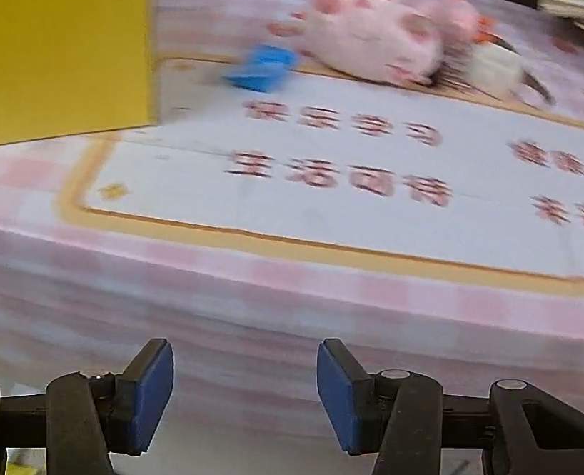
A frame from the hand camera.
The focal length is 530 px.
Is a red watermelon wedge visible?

Nope

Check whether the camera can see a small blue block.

Yep

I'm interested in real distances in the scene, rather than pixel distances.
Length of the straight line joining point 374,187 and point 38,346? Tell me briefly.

Around 24.2 centimetres.

